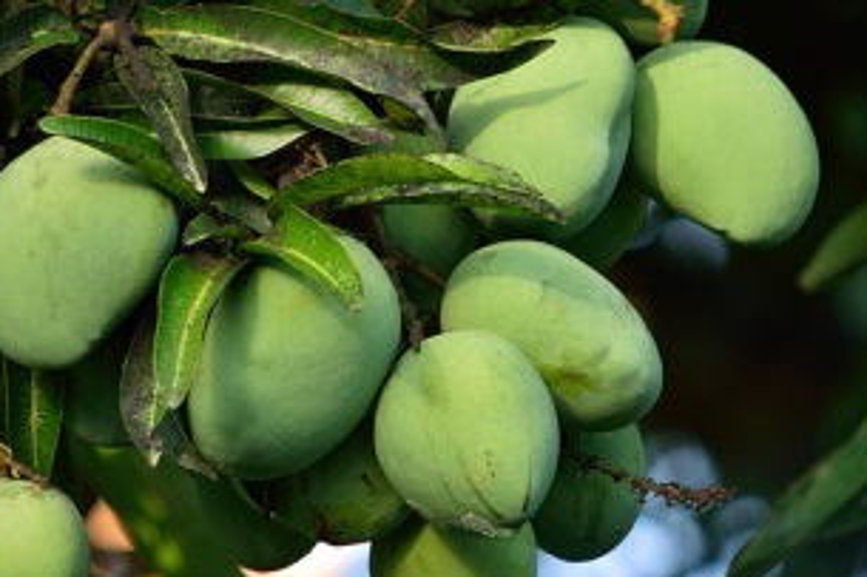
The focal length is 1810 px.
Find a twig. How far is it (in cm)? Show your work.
Pixel: (655, 487)
Edge pixels: (564, 456), (726, 501)
Apparent span = √((726 - 564)² + (501 - 456)²) = 168 px
Physical span ≈ 7.3 cm
Depth = focal length × physical span / apparent span = 1810 × 7.3 / 168 = 78.6 cm
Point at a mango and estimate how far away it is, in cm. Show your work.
Pixel: (291, 368)
Edge pixels: (211, 461), (379, 262)
Apparent span = √((379 - 211)² + (461 - 262)²) = 260 px
Physical span ≈ 10.6 cm
Depth = focal length × physical span / apparent span = 1810 × 10.6 / 260 = 73.8 cm
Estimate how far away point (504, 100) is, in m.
0.825
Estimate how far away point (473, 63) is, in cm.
80.1
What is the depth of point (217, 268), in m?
0.744
